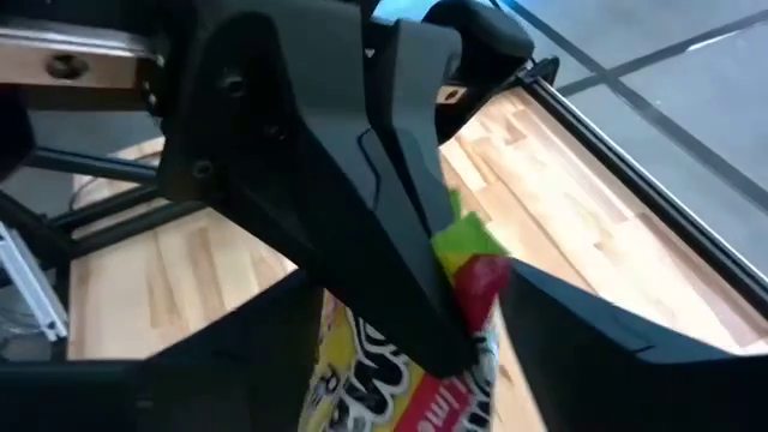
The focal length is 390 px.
To point right at the snack packet near (x=408, y=384), I need to shift 0.4cm to the left and 1.2cm down.
